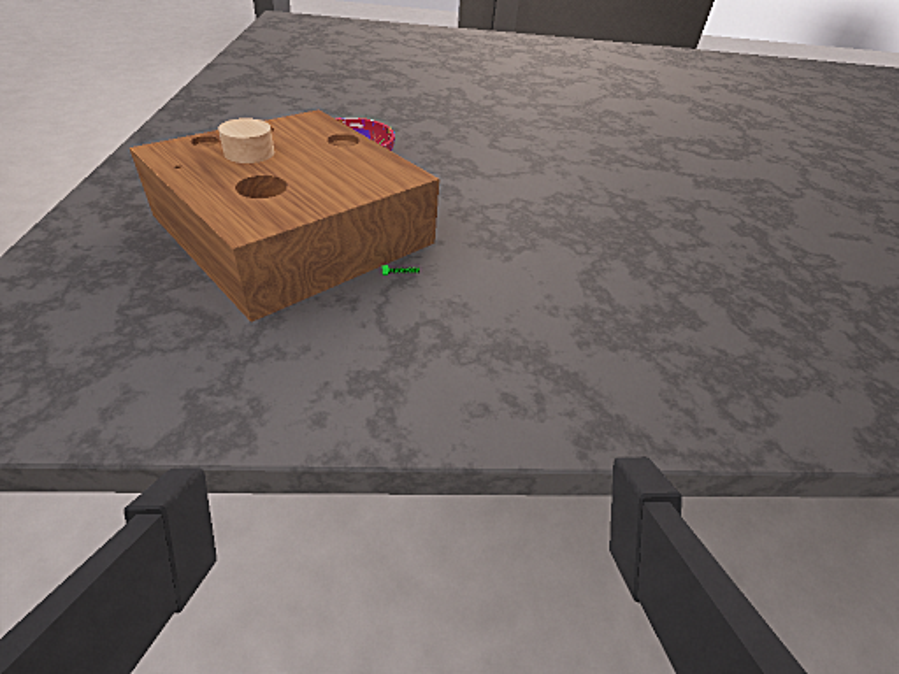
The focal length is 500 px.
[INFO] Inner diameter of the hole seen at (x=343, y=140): 30 mm
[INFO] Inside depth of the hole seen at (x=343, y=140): 6 mm
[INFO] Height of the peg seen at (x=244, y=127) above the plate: 22 mm
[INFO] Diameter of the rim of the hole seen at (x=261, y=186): 39 mm
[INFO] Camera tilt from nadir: 47 degrees
